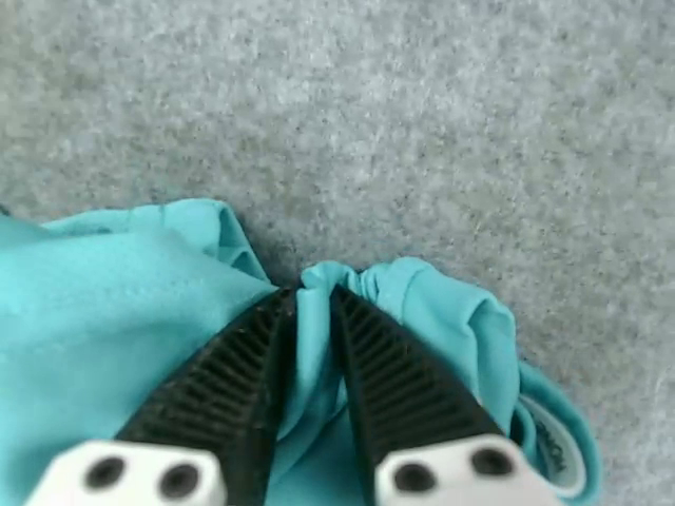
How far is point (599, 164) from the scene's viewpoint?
13.0 centimetres

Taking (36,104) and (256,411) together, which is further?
(36,104)

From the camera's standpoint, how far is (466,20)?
119mm

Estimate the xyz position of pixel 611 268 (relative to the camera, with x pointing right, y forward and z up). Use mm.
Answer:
(80, 138, -6)

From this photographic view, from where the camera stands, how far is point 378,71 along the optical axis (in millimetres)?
120

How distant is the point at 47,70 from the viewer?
0.369 ft

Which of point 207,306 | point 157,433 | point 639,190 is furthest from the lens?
point 639,190

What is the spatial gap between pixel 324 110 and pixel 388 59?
0.020 metres

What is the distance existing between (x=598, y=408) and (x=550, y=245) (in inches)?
2.24

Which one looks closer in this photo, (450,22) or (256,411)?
(256,411)

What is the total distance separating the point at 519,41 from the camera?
121mm

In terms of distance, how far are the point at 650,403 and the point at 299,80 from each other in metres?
0.144

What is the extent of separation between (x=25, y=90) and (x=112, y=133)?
2.1cm

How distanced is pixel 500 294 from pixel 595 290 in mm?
28

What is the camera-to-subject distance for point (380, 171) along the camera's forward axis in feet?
0.411

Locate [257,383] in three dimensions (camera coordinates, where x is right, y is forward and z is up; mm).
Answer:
(-15, 97, -28)

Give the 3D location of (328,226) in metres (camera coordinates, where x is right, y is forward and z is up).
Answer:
(-0.001, 0.128, 0.005)

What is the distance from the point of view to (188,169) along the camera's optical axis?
0.121 m

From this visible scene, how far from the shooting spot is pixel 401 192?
5.01 inches

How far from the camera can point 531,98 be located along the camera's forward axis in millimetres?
125

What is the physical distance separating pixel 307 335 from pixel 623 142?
0.099 m

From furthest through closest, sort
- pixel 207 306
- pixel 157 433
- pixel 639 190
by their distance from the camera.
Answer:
pixel 639 190, pixel 207 306, pixel 157 433
